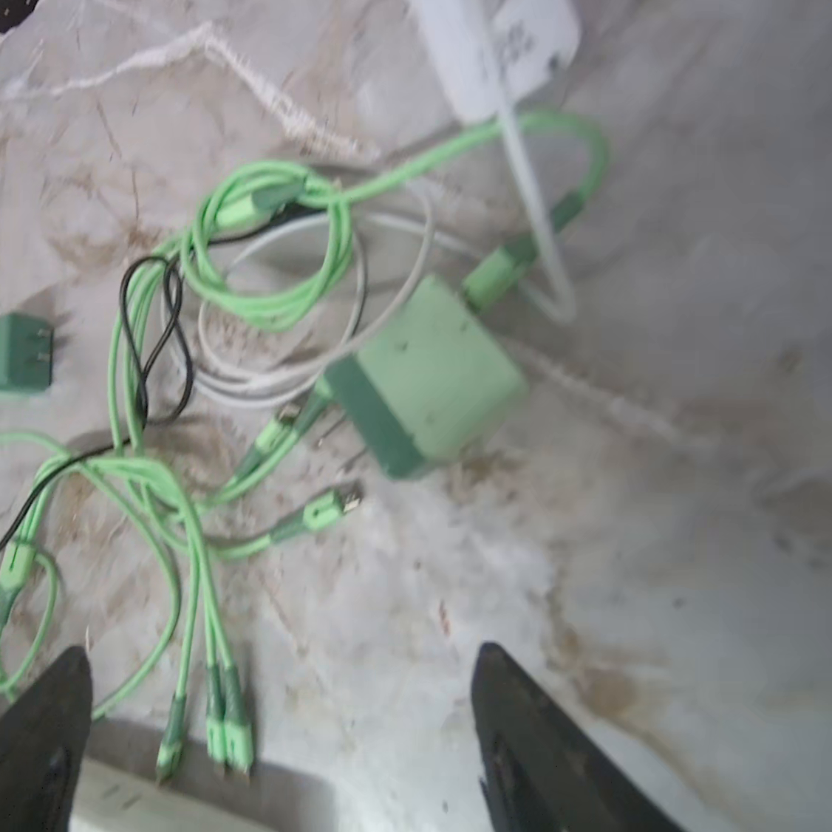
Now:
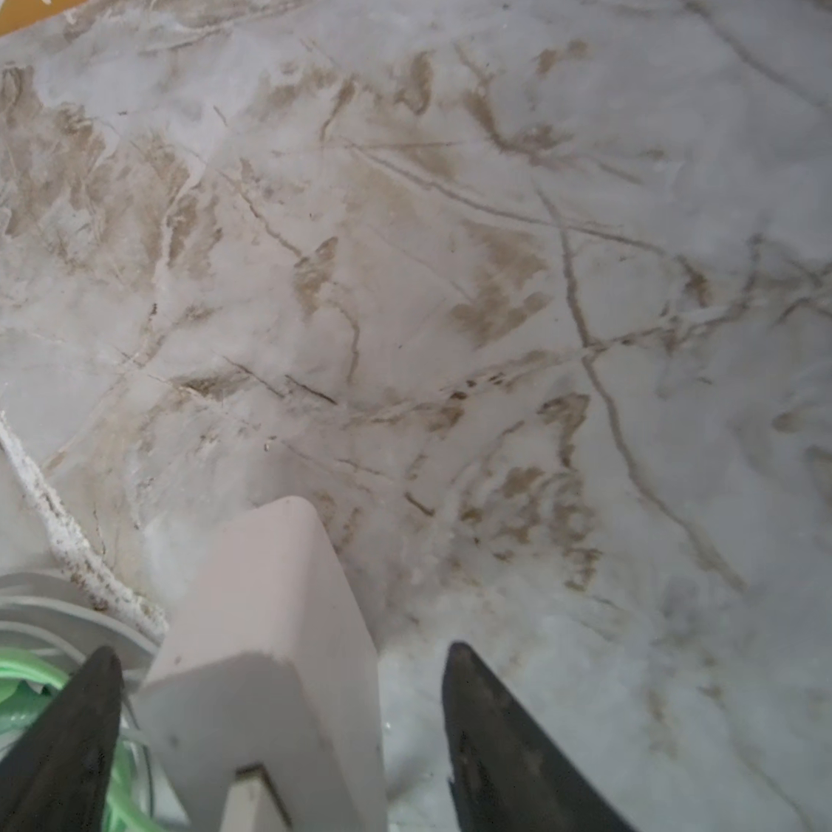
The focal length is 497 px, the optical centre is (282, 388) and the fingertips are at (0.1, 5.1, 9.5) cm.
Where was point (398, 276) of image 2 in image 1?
out of view
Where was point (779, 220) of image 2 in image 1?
out of view
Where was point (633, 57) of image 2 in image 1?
out of view
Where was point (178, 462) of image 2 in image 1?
[386, 33]
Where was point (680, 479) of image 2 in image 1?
out of view
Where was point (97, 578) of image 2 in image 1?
[320, 143]
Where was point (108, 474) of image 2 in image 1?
[329, 67]
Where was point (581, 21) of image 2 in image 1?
out of view
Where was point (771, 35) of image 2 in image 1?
out of view
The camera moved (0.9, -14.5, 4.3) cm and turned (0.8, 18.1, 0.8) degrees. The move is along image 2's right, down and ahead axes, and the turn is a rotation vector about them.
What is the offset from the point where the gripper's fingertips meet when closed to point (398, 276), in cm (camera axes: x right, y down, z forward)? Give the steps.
Same point in image 1: out of view, so can't triangulate
Depth ≈ 14.1 cm
Right of the camera ≈ 3.3 cm
Down from the camera ≈ -3.0 cm
Offset = (right, down, depth) - fingertips = (3.3, -3.0, 14.1) - (0.1, 5.1, 9.5) = (3.2, -8.1, 4.6) cm
Between the fingers? no
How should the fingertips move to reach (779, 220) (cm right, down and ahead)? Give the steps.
Same point in image 1: out of view, so can't triangulate
Depth ≈ 11.7 cm
Right of the camera ≈ 11.8 cm
Down from the camera ≈ -3.7 cm
Offset = (right, down, depth) - fingertips = (11.8, -3.7, 11.7) - (0.1, 5.1, 9.5) = (11.7, -8.8, 2.2) cm
Between the fingers? no
